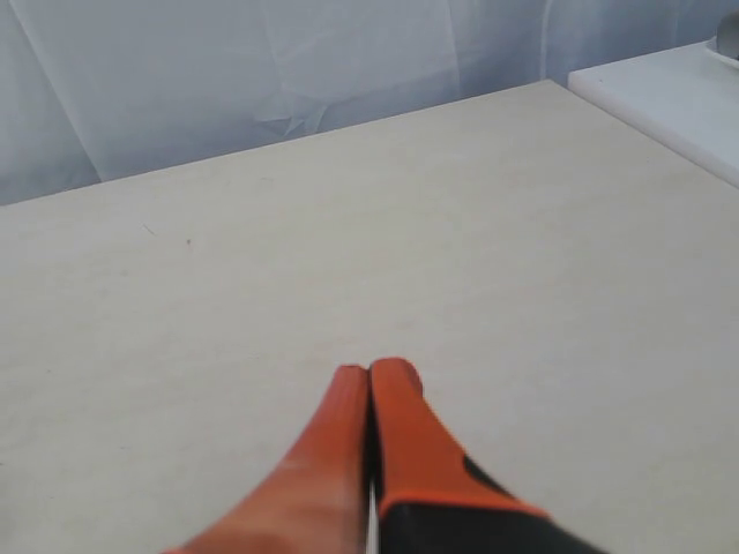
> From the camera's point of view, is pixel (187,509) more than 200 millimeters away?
Yes.
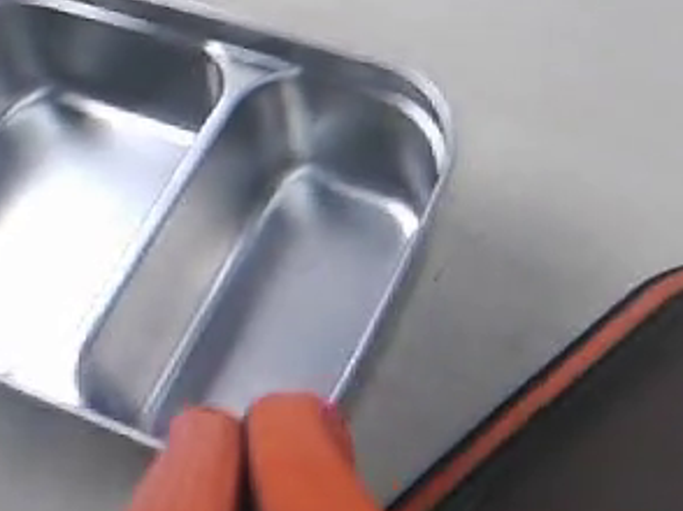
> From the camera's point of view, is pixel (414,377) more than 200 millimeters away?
Yes.
